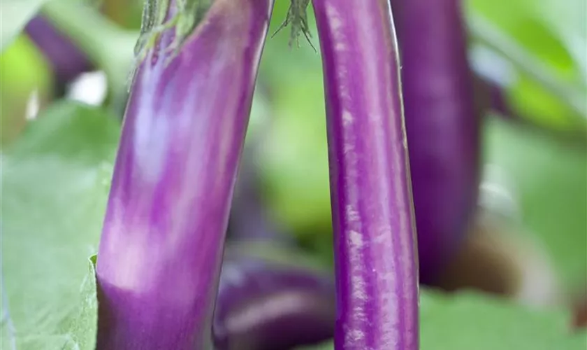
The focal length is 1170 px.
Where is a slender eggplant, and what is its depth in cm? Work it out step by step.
Pixel: (57, 50)
Endpoints: (31, 19), (77, 75)
Apparent size = sqrt((77 - 31)^2 + (75 - 19)^2) = 72 px
Physical size ≈ 6.5 cm
Depth = focal length * physical size / apparent size = 1170 * 6.5 / 72 = 105.6 cm
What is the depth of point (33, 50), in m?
1.07
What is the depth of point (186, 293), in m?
0.62
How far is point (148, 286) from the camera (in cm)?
62.1
